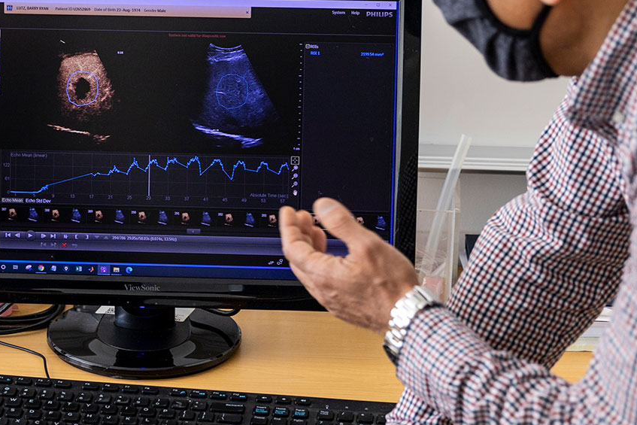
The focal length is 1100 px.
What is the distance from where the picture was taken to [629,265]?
1093mm

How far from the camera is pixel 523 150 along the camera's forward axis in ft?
6.16

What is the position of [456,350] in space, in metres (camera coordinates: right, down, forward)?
(0.14, 0.14, 1.16)

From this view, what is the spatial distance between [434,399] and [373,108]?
0.51 m

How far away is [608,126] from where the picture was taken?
3.97 feet

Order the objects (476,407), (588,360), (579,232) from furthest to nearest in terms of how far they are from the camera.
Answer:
(588,360) > (579,232) > (476,407)

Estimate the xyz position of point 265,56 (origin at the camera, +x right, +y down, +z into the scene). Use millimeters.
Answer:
(-72, -216, 1522)

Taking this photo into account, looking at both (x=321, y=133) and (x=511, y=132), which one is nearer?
(x=321, y=133)

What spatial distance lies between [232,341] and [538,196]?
513mm

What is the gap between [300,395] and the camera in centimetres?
152

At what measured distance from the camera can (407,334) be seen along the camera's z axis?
1200 millimetres

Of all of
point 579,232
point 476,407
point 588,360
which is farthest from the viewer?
point 588,360

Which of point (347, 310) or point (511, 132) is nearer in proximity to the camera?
point (347, 310)

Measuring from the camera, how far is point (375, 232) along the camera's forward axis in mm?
1587

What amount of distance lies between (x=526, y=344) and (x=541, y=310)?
50mm

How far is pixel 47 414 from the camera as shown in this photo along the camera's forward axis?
1.37 metres

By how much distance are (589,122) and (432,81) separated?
2.13 ft

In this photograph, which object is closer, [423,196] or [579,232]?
[579,232]

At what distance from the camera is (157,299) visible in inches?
61.7

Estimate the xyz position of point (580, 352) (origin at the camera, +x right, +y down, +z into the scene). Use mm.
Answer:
(379, 202, 1703)

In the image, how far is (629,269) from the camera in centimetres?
109

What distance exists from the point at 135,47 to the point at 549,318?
645 mm

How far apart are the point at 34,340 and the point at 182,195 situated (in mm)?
323
